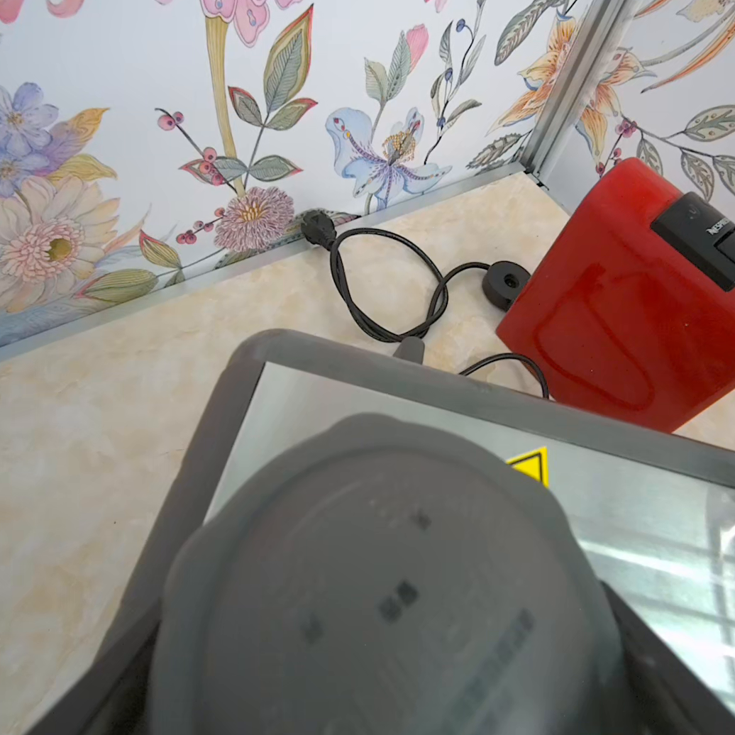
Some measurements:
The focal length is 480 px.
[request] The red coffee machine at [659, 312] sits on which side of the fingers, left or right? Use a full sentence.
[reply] From the hand's current position, the red coffee machine is to the right.
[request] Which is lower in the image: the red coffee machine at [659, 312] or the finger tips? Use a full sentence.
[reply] In the image, the finger tips appear lower than the red coffee machine at [659, 312].
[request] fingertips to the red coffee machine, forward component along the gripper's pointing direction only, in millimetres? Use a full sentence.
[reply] For the fingertips to be even with the red coffee machine, the arm must advance 289 millimetres.
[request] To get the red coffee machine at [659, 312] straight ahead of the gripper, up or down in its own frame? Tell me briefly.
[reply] Shift down.
